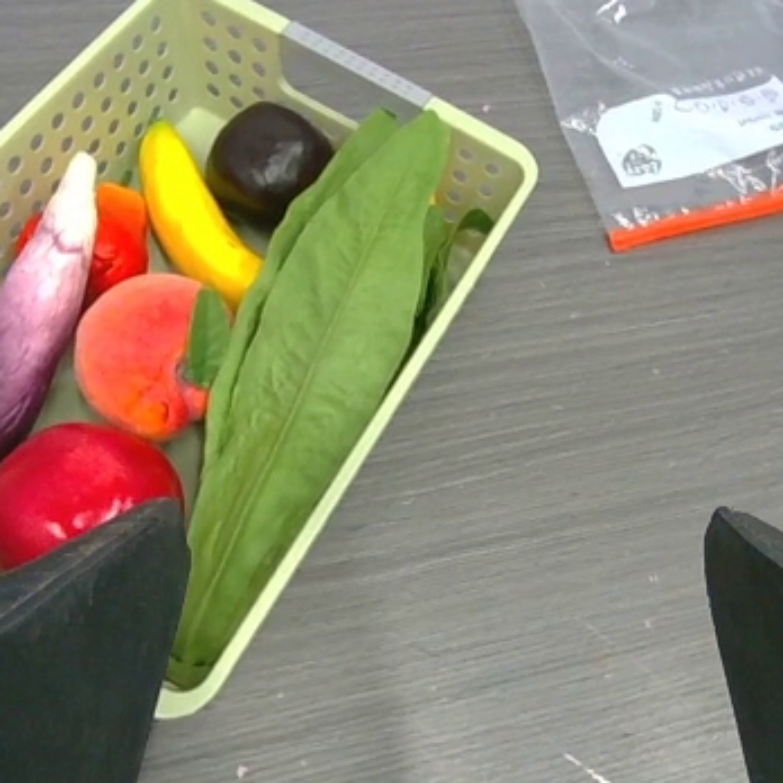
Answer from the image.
The lateral move that lines the hand up with the basket located at (194, 50) is 13.5 cm left.
Relative to the gripper, the green leaf located at (338, 309) is on the left.
The green leaf located at (338, 309) lies ahead of the gripper tips, along the gripper axis, by 19.4 cm.
Only counting the approach direction, the basket located at (194, 50) is forward of the fingertip plane by 35.4 cm.
